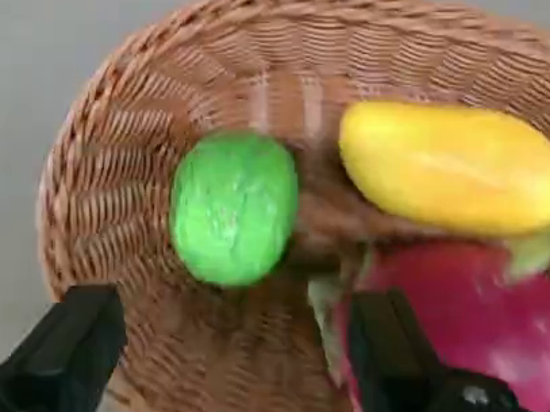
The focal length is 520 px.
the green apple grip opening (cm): 6.0
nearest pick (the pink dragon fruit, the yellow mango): pink dragon fruit
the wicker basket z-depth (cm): 24.2
